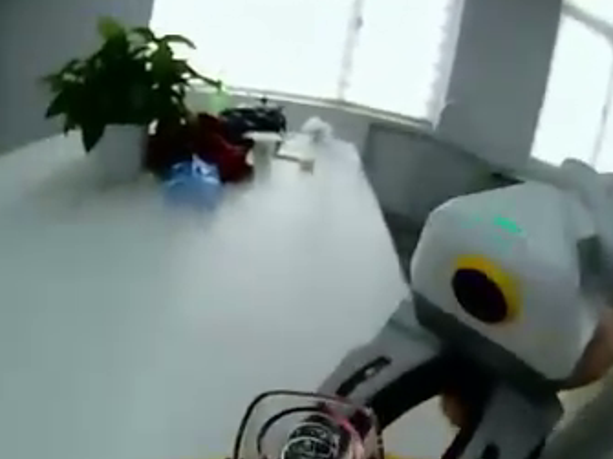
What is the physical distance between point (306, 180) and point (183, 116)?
0.347 metres

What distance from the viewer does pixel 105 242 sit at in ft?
1.686

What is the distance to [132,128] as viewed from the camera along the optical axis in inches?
29.75

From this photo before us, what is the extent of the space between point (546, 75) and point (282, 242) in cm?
215.5

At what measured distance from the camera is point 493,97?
194.8 cm

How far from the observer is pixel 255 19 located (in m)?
1.952

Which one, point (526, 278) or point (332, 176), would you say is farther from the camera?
point (332, 176)

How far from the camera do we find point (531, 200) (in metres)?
0.118

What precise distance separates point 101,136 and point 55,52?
1895 millimetres

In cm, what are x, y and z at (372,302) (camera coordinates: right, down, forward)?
(8.4, 9.2, 48.2)

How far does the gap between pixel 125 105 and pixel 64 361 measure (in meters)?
0.580

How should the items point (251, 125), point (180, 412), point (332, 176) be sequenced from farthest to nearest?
point (251, 125) → point (332, 176) → point (180, 412)

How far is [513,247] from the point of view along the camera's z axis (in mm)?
106

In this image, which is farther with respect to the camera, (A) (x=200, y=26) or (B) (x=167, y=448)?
(A) (x=200, y=26)

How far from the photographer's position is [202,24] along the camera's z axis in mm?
1960

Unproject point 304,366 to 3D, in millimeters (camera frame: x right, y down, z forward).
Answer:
(-1, 129, 351)

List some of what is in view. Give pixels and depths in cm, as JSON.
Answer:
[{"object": "large white table", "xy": [33, 339], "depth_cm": 30.4}]

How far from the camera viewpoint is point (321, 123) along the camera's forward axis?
1.651 m
